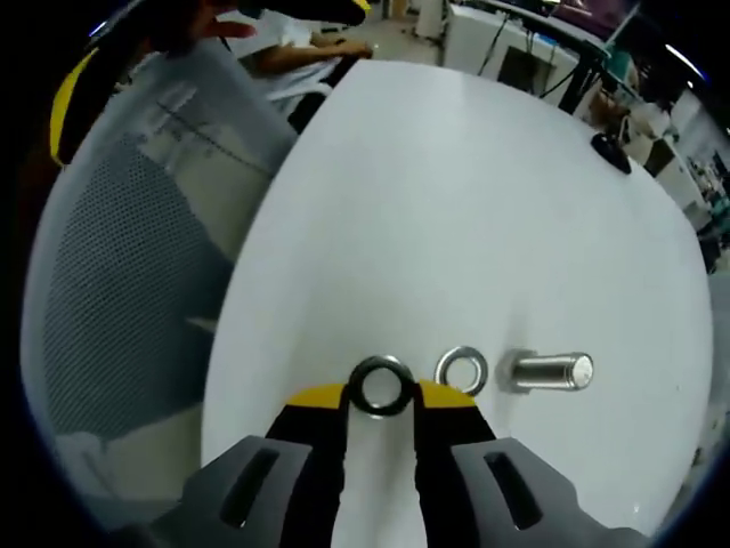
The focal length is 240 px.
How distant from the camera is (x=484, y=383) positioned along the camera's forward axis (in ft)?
0.431

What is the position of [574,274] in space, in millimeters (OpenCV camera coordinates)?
(171, -3, 154)

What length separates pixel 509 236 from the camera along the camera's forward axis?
166 mm

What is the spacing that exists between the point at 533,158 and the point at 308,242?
0.248 metres

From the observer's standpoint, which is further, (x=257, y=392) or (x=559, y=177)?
(x=559, y=177)

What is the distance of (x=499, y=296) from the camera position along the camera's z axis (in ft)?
0.493

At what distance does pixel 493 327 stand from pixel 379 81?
32.7cm

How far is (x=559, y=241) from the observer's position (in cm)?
16.5

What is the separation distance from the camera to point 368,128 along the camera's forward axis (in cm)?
20.9

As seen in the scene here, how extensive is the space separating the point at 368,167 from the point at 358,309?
0.120 meters

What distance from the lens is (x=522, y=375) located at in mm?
113

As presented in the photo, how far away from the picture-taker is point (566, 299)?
0.484 feet

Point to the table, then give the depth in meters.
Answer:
[456, 206], 0.175 meters

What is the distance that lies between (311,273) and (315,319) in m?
0.031

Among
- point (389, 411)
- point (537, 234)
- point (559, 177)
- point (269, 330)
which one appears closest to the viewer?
point (389, 411)

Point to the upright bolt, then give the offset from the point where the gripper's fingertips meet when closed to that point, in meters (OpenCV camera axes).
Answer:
[550, 370], offset (0.083, -0.016, -0.036)

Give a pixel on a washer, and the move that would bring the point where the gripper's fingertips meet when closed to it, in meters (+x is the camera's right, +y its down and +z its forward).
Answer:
[379,368], offset (-0.001, -0.012, 0.001)

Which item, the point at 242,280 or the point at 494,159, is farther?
the point at 494,159

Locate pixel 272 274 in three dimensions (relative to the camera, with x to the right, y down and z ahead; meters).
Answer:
(-0.071, -0.002, 0.158)

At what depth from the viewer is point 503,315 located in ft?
0.478
